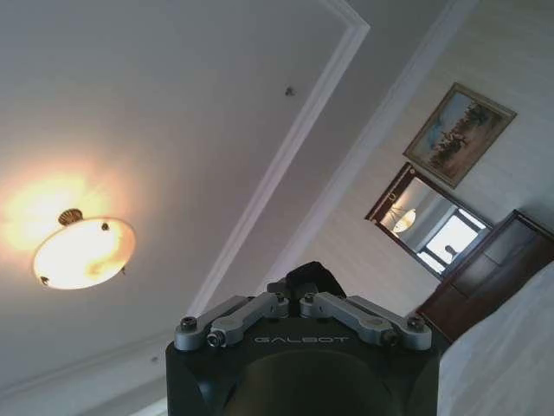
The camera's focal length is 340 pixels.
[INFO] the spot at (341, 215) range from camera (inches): 155.3
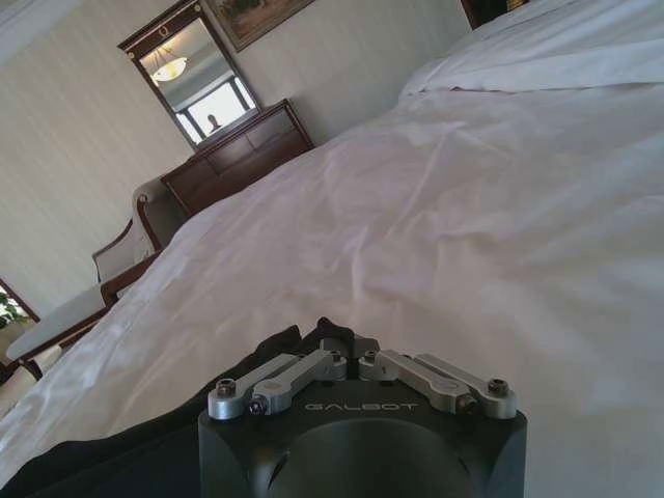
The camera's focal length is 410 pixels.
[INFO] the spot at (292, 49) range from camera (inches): 129.1
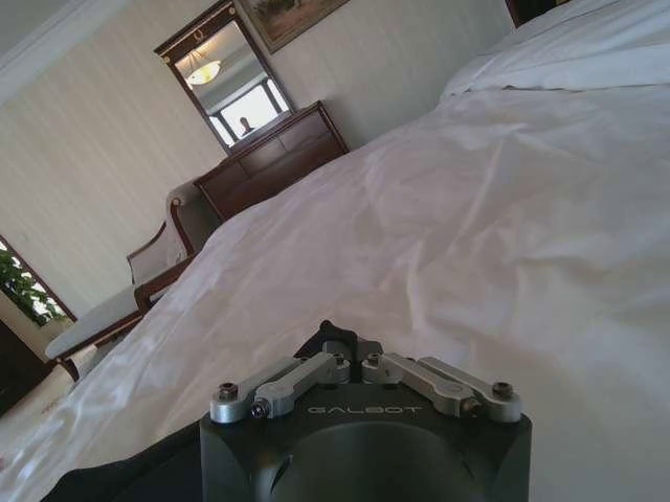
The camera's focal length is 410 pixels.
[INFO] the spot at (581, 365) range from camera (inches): 9.0
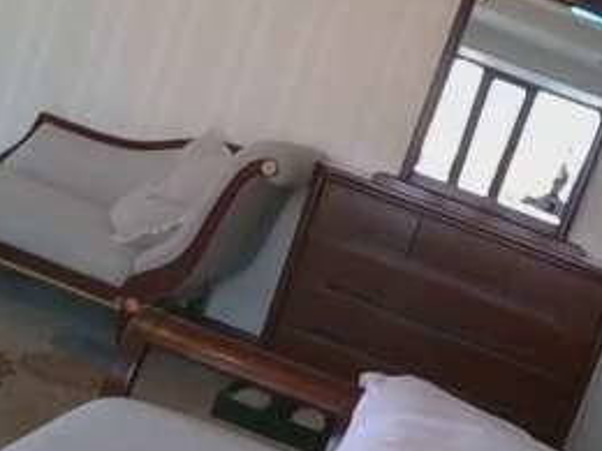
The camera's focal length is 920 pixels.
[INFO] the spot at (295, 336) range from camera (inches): 129.0
